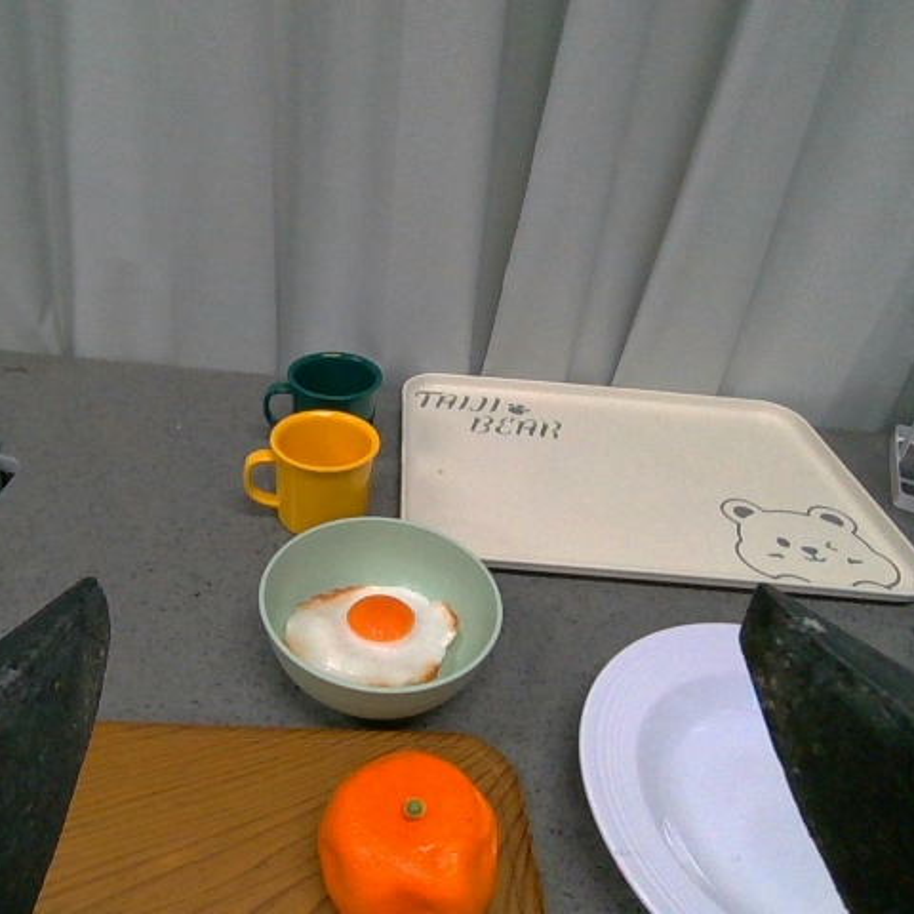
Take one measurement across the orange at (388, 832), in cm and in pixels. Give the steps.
Physical span ≈ 7.2 cm
Edge pixels: (320, 832), (497, 832)
Apparent span = 497 - 320 = 177 px
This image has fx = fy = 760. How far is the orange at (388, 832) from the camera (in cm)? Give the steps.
Distance = focal length × physical span / apparent span = 760 × 7.2 / 177 = 30.9 cm
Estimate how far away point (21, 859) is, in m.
0.079
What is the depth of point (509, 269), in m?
0.667
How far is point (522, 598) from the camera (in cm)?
51.0
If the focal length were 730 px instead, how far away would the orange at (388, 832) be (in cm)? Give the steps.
Distance = focal length × physical span / apparent span = 730 × 7.2 / 177 = 29.7 cm
